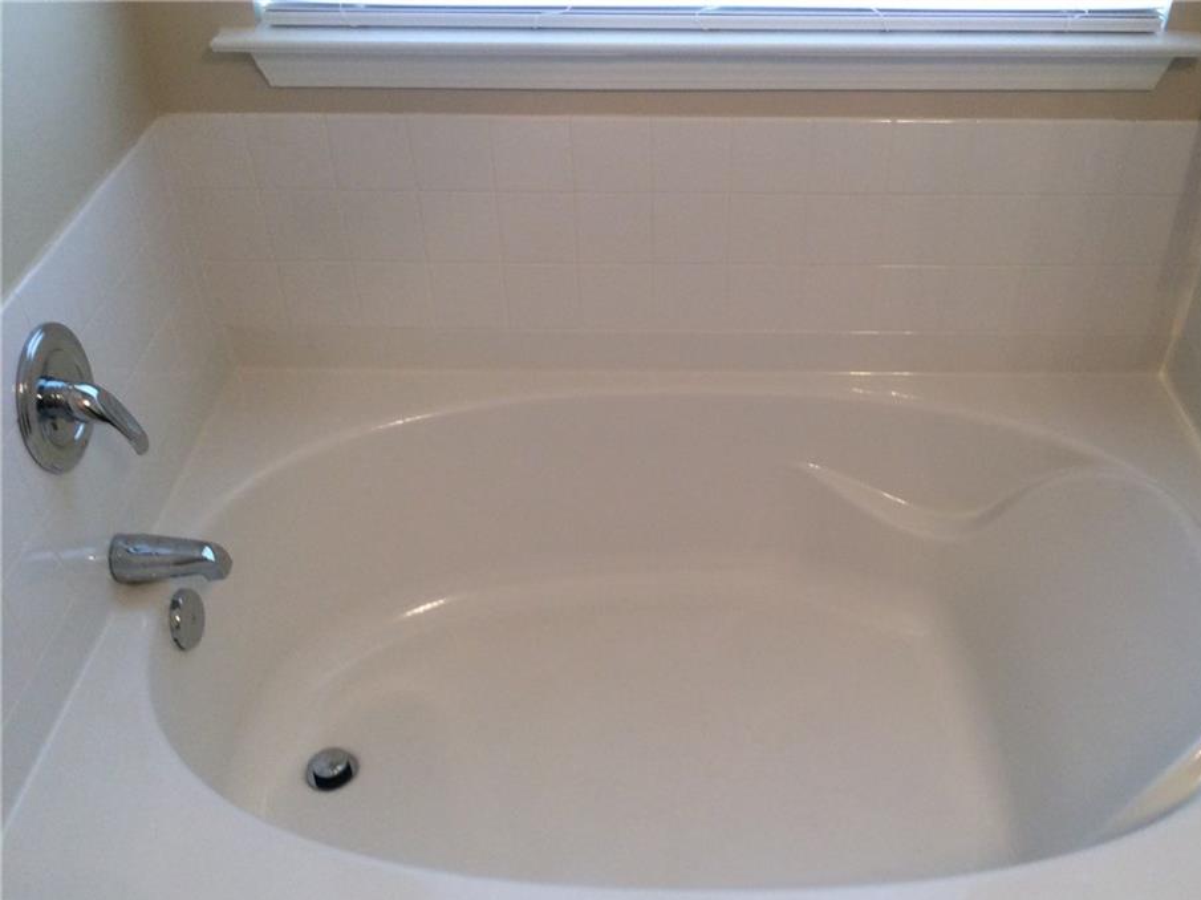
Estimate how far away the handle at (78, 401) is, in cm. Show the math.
Opposite edges: (47, 321), (143, 454)
Real span ≈ 18.3 cm
Span in the image = √((143 − 47)² + (454 − 321)²) = 164 px
Focal length ≈ 1250 px
Depth = focal length × real span / span in the image = 1250 × 18.3 / 164 = 139.5 cm
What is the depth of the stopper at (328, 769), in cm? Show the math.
Opposite edges: (305, 769), (358, 769)
Real span ≈ 7.7 cm
Span in the image = 358 − 305 = 53 px
Depth = focal length × real span / span in the image = 1250 × 7.7 / 53 = 181.6 cm
